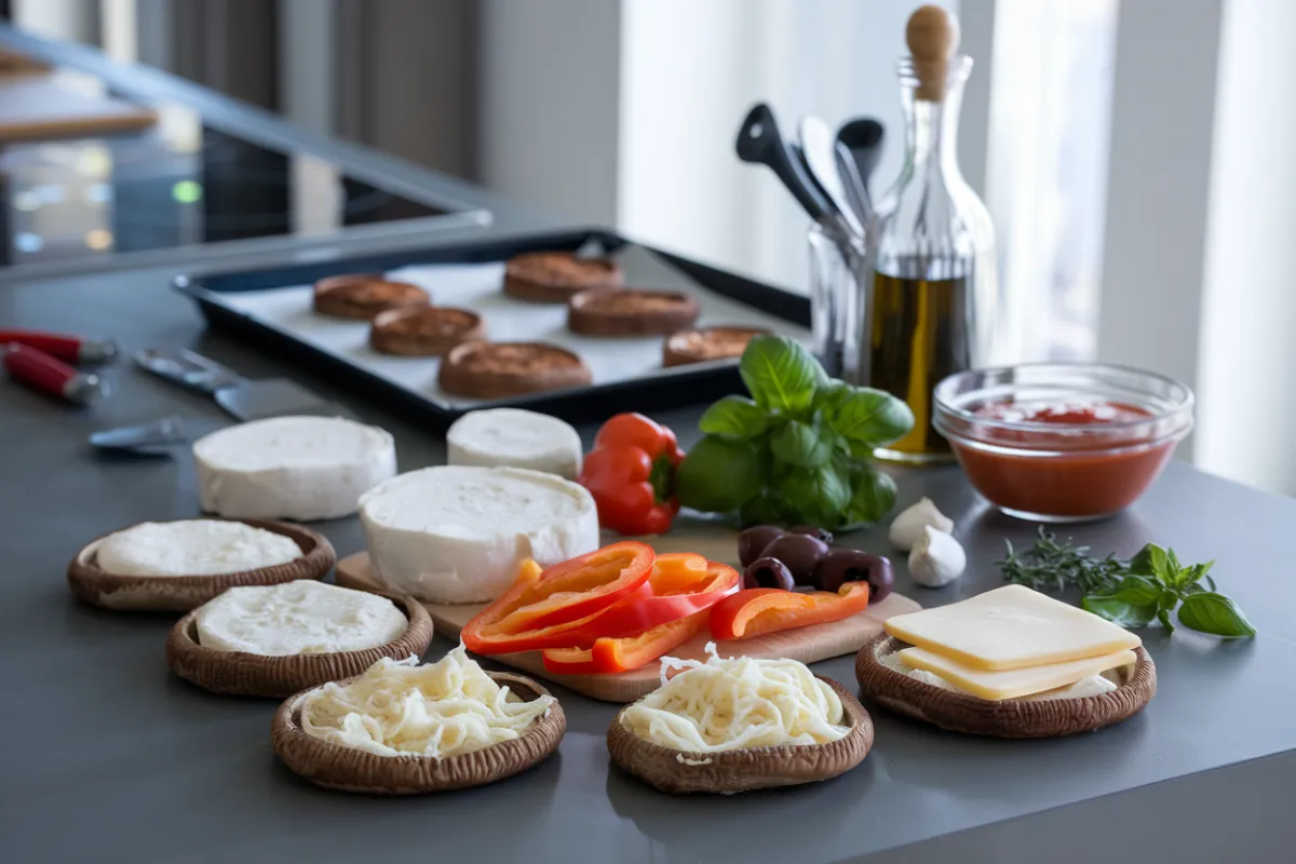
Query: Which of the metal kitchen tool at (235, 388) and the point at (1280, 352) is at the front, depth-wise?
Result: metal kitchen tool at (235, 388)
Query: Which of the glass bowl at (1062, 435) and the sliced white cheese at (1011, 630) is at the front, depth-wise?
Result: sliced white cheese
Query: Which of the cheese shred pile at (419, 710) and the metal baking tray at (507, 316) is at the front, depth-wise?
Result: cheese shred pile
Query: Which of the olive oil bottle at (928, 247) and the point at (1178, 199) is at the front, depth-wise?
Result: olive oil bottle at (928, 247)
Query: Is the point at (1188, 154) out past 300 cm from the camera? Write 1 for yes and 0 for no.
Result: 0
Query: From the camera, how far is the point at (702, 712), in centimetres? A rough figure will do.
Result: 105
